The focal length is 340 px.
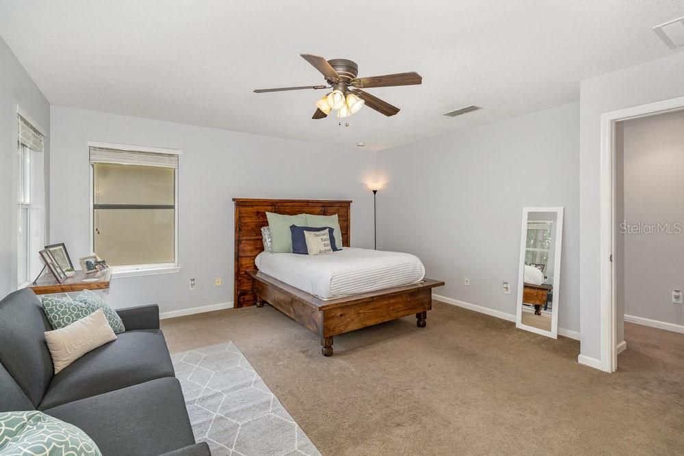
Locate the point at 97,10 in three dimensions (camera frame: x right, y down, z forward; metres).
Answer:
(-1.37, -1.22, 1.90)

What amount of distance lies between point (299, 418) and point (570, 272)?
120 inches

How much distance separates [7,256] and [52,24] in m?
1.53

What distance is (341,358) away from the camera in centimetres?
299

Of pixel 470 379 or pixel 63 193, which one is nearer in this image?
pixel 470 379

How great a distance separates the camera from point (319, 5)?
1.82 metres

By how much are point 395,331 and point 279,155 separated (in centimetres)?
296

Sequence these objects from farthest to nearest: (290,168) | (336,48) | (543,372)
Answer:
(290,168), (543,372), (336,48)

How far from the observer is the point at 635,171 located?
3969mm

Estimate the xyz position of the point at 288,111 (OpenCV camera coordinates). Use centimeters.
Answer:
(-58, -128, 370)

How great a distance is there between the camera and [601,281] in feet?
8.95

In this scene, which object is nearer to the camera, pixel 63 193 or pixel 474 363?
pixel 474 363

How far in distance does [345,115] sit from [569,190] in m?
2.66

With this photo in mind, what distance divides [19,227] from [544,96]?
470 centimetres

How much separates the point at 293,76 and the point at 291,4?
0.94 metres

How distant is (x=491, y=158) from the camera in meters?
4.19

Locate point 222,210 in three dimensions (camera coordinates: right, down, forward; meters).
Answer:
(-1.60, -0.24, 4.52)

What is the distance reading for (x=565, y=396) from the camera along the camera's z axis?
2.35m

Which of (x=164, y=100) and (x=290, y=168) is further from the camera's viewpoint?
(x=290, y=168)

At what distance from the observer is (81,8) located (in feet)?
6.16

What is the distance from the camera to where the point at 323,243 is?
4.39 meters

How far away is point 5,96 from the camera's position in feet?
7.30

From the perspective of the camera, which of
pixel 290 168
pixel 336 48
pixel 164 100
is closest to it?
pixel 336 48
